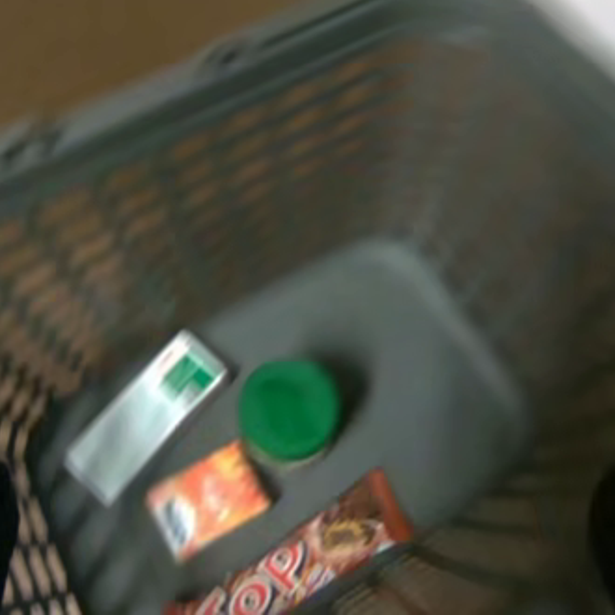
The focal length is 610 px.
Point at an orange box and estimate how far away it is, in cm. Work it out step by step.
Pixel: (209, 500)
Edge pixels: (160, 528), (255, 475)
Span in pixels = sqrt((255 - 160)**2 + (528 - 475)**2) = 109 px
True span ~ 7.9 cm
Distance = focal length * true span / span in pixels = 610 * 7.9 / 109 = 44.2 cm
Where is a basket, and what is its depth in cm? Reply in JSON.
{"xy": [382, 196], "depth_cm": 48.2}
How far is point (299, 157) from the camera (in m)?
0.40
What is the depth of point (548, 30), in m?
0.32
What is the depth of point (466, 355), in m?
0.49
